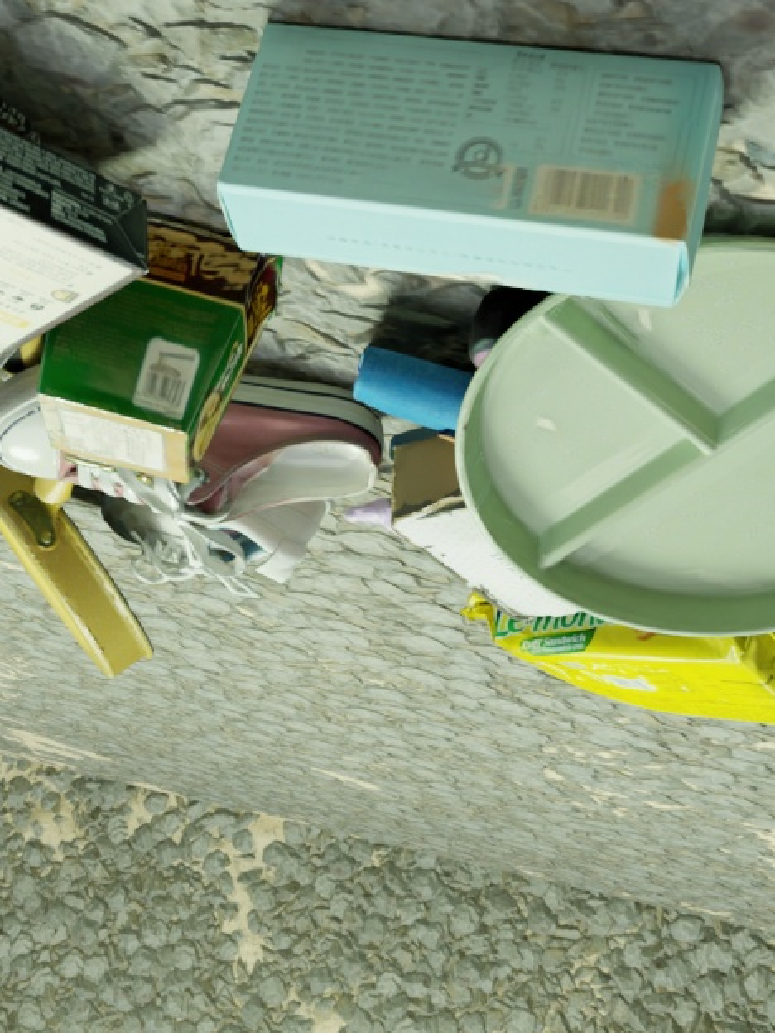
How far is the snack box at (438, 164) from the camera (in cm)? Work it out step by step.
Edges: (232, 129), (708, 193)
Physical span: about 17.9 cm
Span in the image = sqrt((708 - 232)^2 + (193 - 129)^2) = 480 px
Focal length: about 1520 px
Distance from the camera = focal length * physical span / span in the image = 1520 * 17.9 / 480 = 56.7 cm
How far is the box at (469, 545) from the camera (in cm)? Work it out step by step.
Edges: (395, 437), (529, 616)
Physical span: about 13.3 cm
Span in the image = sqrt((529 - 395)^2 + (616 - 437)^2) = 224 px
Distance from the camera = focal length * physical span / span in the image = 1520 * 13.3 / 224 = 90.2 cm
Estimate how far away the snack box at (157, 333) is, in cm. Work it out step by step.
Edges: (203, 226), (90, 462)
Physical span: about 13.5 cm
Span in the image = sqrt((203 - 90)^2 + (462 - 226)^2) = 262 px
Distance from the camera = focal length * physical span / span in the image = 1520 * 13.5 / 262 = 78.3 cm
